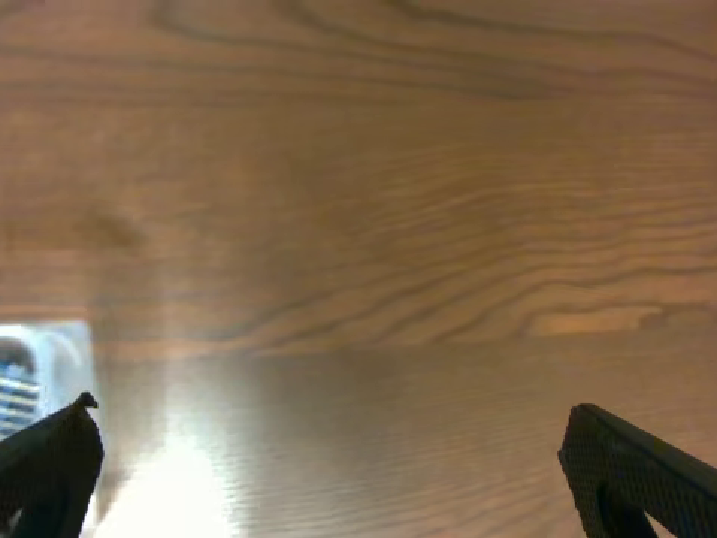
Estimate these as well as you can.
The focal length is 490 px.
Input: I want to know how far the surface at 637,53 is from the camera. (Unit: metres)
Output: 0.405 m from the camera.
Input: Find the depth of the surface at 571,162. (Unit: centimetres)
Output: Roughly 40.0 cm from the viewpoint.
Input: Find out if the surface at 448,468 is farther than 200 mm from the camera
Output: Yes.
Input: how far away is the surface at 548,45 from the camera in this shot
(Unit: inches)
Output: The depth is 15.5 in.
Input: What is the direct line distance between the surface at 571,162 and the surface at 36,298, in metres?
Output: The distance is about 0.426 m.
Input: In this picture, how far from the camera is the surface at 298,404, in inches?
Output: 14.7 in or so.
